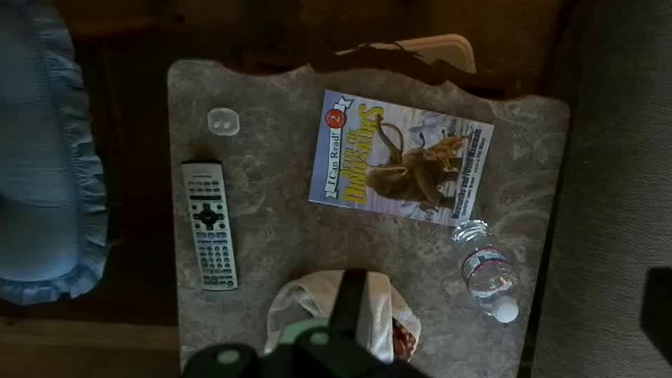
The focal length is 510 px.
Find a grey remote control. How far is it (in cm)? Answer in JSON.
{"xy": [210, 230], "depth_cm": 69.8}
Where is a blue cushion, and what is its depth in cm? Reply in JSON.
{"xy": [22, 188], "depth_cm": 77.7}
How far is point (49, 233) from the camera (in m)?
0.807
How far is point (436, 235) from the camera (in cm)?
75.0
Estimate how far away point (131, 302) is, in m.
1.349
